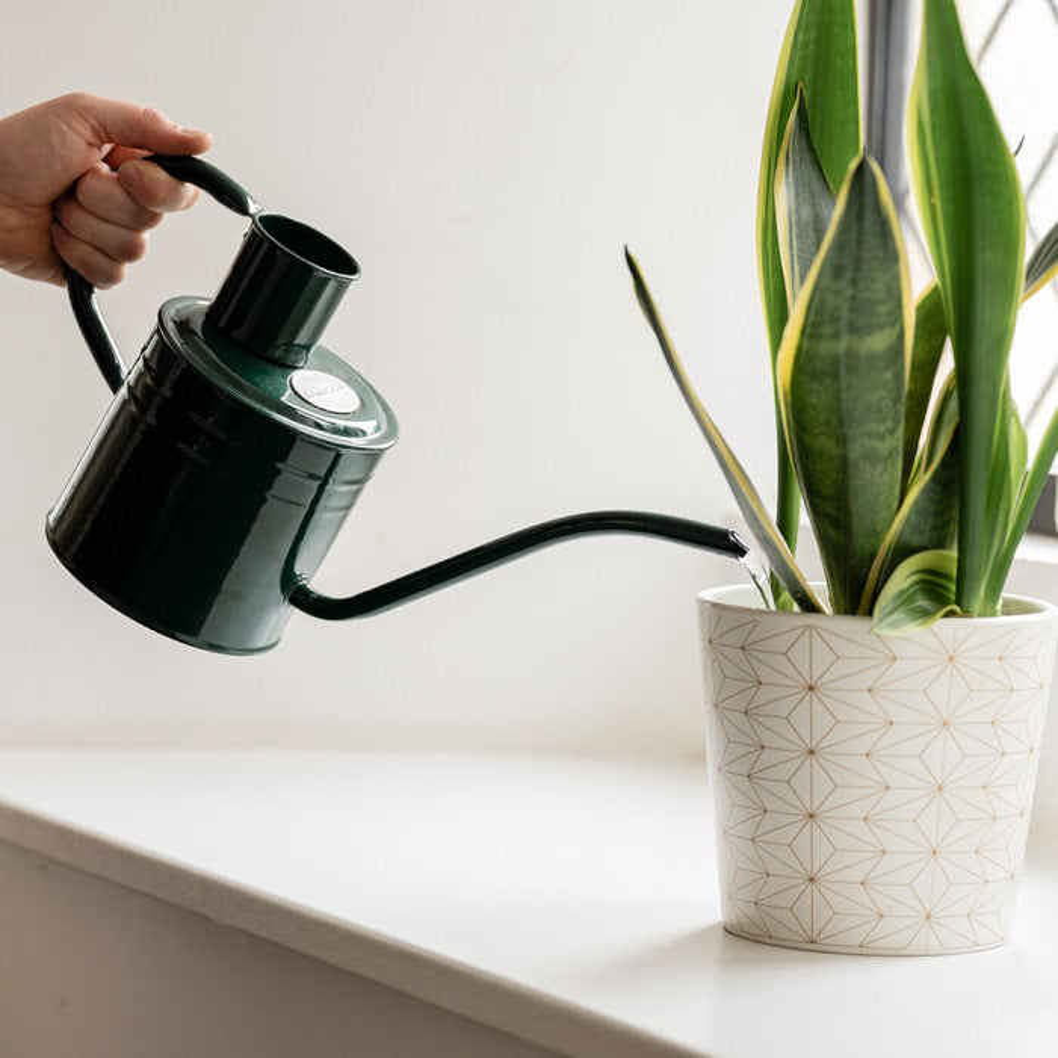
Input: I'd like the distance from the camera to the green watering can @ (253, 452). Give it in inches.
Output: It's roughly 38.4 in from the lens.
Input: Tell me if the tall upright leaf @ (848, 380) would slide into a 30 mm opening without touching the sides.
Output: no
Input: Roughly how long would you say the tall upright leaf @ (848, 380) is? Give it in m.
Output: It's about 0.208 m long.
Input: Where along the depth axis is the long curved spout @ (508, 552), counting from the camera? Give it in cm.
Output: Estimated at 98.1 cm.
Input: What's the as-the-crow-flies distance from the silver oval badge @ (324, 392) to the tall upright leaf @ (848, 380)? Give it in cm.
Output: roughly 24.6 cm
